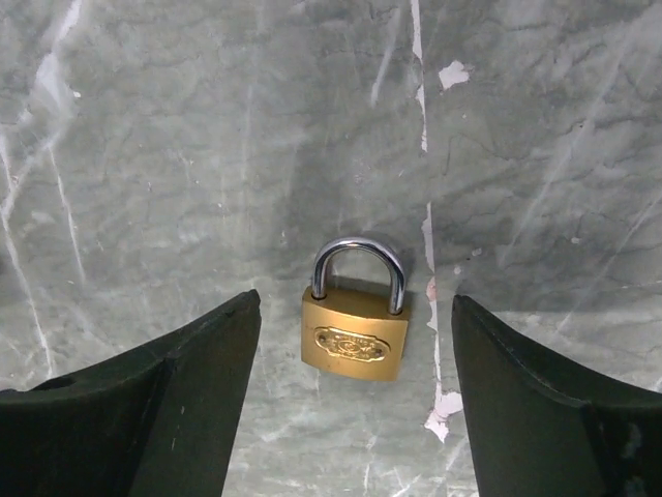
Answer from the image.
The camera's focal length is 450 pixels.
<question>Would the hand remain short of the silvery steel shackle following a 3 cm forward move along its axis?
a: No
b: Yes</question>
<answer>a</answer>
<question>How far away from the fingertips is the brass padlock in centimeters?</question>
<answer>0.6 cm.</answer>
